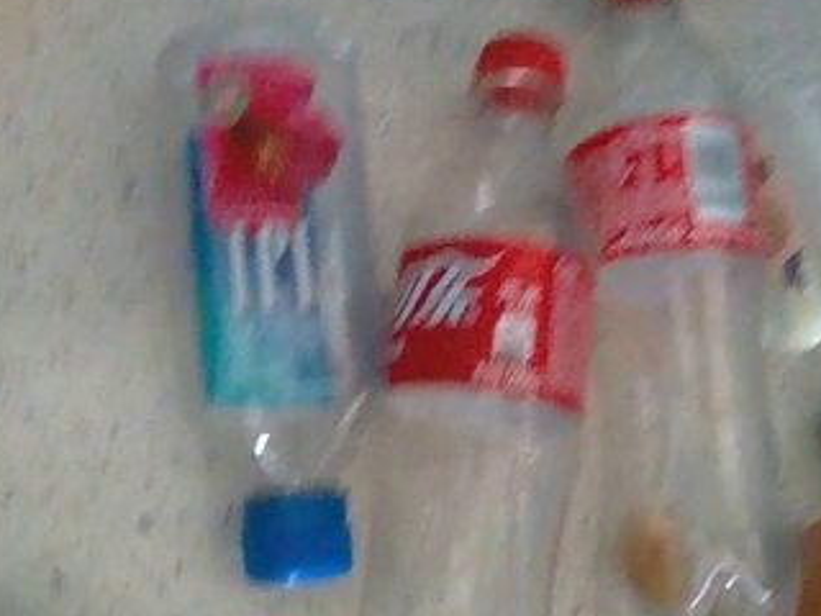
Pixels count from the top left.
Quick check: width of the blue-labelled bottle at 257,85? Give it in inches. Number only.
1.9
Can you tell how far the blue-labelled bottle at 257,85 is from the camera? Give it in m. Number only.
0.278
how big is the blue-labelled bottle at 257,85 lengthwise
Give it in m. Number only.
0.160
